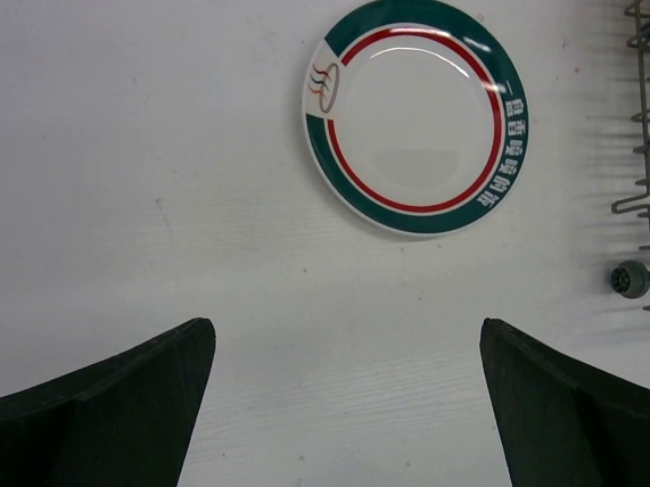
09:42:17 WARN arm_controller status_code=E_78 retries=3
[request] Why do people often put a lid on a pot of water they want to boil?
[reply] The lid keeps heat in, so the water boils sooner.
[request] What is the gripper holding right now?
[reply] Nothing
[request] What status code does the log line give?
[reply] E_78
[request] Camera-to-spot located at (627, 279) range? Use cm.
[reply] It's about 40.4 cm away.
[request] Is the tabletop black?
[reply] No, the tabletop is white.
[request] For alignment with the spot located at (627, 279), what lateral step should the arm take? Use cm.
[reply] 24.9 cm to the right, roughly.
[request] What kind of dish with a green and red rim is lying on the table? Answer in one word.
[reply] Plate
